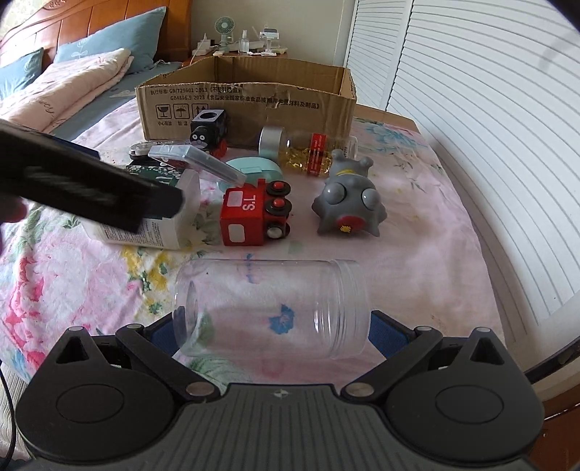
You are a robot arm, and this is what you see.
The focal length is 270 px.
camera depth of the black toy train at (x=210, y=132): 24.0 centimeters
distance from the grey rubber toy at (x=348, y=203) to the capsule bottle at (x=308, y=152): 7.9 centimeters
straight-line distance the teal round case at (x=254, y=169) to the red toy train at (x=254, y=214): 6.7 centimeters
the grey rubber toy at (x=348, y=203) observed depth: 19.6 centimeters
